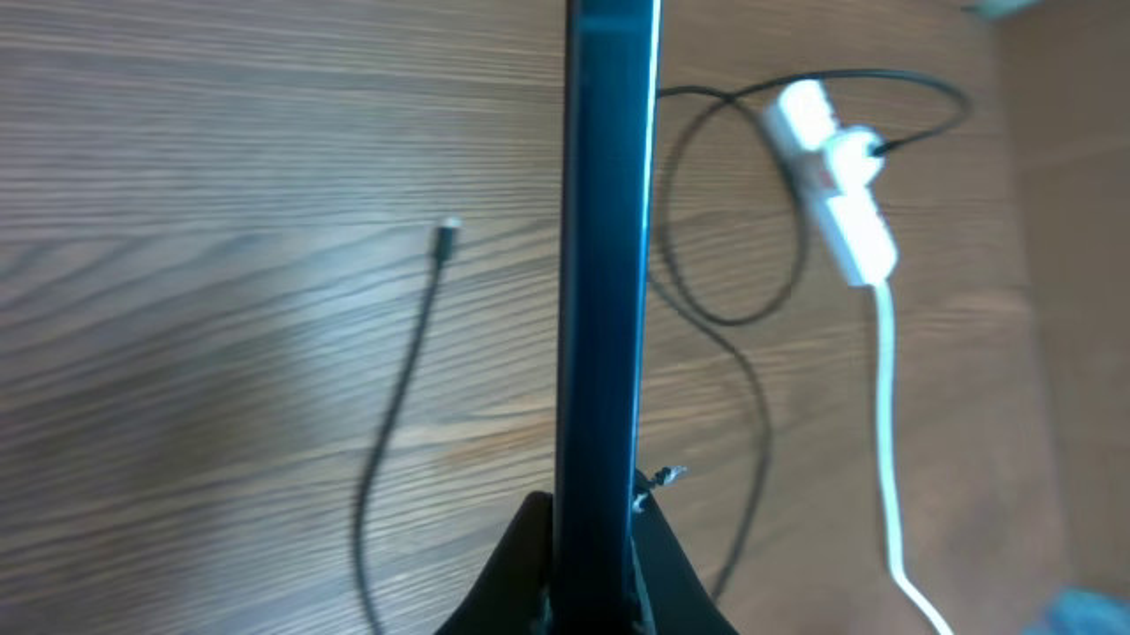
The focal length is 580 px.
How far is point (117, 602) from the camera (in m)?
0.264
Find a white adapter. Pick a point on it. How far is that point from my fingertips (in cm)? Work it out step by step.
Where the fingertips would meet: at (560, 521), depth ~ 9.5 cm
White adapter: at (825, 150), depth ~ 50.1 cm
Ahead = object depth - fingertip depth = 50.1 - 9.5 = 40.6 cm
Right of the fingertips ~ 22.8 cm
Down from the fingertips ~ -18.1 cm
Straight-line distance = sqrt(ahead**2 + right**2 + down**2) = sqrt(40.6**2 + 22.8**2 + (-18.1)**2) = 50.0 cm
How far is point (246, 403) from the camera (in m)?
0.297
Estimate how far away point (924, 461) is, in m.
0.625
